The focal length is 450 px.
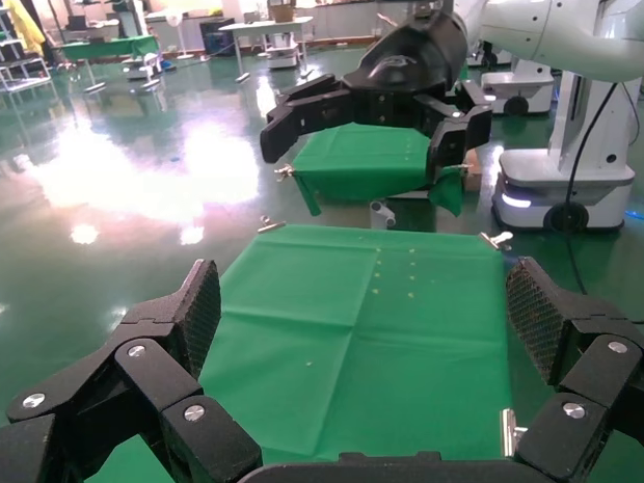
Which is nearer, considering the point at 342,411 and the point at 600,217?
the point at 342,411

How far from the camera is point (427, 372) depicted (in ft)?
2.480

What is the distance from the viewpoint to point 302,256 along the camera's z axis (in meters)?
1.118

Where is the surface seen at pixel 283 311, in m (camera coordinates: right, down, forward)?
(-0.080, 0.144, 0.936)

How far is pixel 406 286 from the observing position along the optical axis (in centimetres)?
98.2

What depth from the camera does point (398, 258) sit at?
107.9cm

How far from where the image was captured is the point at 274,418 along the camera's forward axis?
702 millimetres

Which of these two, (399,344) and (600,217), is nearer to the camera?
(399,344)

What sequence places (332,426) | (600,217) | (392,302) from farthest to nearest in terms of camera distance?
(600,217)
(392,302)
(332,426)

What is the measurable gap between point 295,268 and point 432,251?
0.334m

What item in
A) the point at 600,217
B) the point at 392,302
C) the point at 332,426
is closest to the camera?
the point at 332,426

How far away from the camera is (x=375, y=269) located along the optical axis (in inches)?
41.14

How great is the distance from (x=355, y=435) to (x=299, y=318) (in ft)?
0.981

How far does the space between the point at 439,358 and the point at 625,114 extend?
167.6 centimetres

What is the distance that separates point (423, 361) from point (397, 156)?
116.8 cm

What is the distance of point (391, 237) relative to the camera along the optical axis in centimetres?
117.0

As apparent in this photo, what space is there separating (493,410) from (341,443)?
9.41 inches

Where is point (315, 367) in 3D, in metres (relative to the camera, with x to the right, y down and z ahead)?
(-0.011, 0.221, 0.790)

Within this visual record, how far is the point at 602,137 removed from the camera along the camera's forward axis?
1914mm

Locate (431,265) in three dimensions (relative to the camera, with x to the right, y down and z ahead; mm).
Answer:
(255, 56, 1046)

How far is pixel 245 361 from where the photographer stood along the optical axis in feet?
2.678

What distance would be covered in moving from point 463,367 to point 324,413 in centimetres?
25.1
